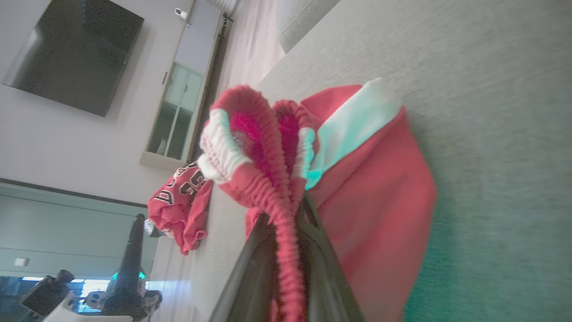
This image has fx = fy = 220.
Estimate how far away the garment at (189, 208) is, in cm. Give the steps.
True size ≈ 12.1 cm
Edge pixels: (165, 183), (205, 224)
Size in the image = √((205 − 165)² + (224 − 183)²) = 57 px
Depth = focal length × true size / size in the image = 220 × 12.1 / 57 = 46.7 cm
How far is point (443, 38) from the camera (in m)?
0.140
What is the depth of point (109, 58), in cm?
207.1
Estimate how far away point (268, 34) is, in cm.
157.5
